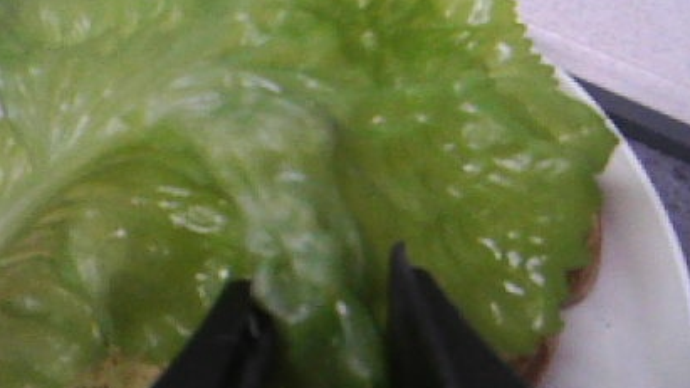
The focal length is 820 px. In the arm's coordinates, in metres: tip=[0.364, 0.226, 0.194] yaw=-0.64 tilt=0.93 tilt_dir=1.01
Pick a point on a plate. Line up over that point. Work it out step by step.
Plate: pixel (627, 375)
Where the gripper would land: (335, 338)
Error right in the image ≈ 0.052 m
Error up in the image ≈ 0.009 m (measured in the arm's xy plane; from this camera angle, the point appears below the landing spot)
Image right, in the arm's axes = (cos(yaw), sin(yaw)) = (cos(-0.64), sin(-0.64)) = (0.802, -0.597)
Image up, in the arm's axes = (-sin(yaw), cos(yaw)) = (0.597, 0.802)
Move = error right × image right + error up × image up = 0.052 × (0.802, -0.597) + 0.009 × (0.597, 0.802) = (0.047, -0.024) m
New position = tip + move = (0.364, 0.226) + (0.047, -0.024) = (0.411, 0.202) m
Distance to move = √(0.047² + (-0.024)²) = 0.053 m
Lined up before the move (within 0.02 m)? 0.053 ≥ 0.02, so no
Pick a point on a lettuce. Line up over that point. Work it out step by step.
Lettuce: pixel (272, 104)
Where the gripper would land: (335, 338)
Error right in the image ≈ -0.007 m
Error up in the image ≈ 0.027 m
Image right, in the arm's axes = (cos(yaw), sin(yaw)) = (cos(-0.64), sin(-0.64)) = (0.802, -0.597)
Image up, in the arm's axes = (-sin(yaw), cos(yaw)) = (0.597, 0.802)
Move = error right × image right + error up × image up = -0.007 × (0.802, -0.597) + 0.027 × (0.597, 0.802) = (0.011, 0.026) m
New position = tip + move = (0.364, 0.226) + (0.011, 0.026) = (0.375, 0.252) m
Distance to move = √(0.011² + 0.026²) = 0.028 m
Lined up before the move (within 0.02 m)? 0.028 ≥ 0.02, so no
